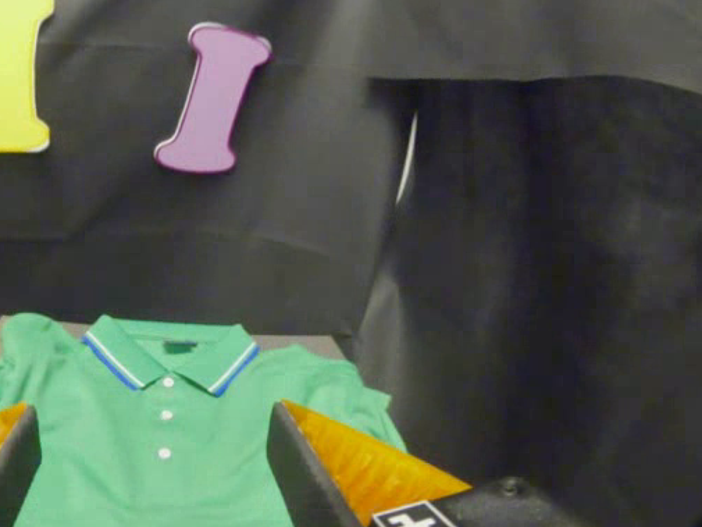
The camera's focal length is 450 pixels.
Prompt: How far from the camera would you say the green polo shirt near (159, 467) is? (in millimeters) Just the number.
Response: 252

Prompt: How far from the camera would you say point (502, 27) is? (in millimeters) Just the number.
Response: 471

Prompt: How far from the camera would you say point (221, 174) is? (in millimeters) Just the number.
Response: 729

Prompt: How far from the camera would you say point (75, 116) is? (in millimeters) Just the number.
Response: 553

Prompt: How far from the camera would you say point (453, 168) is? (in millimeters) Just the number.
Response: 709

